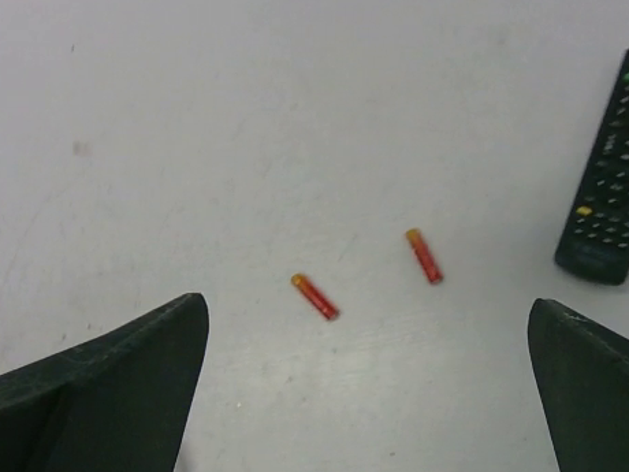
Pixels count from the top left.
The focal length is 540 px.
- Robot self-check: advance 6.6 centimetres in gripper direction; still short of the remote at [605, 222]? (Y/N)
- Y
- On which side, left or right, of the fingers is the remote?
- right
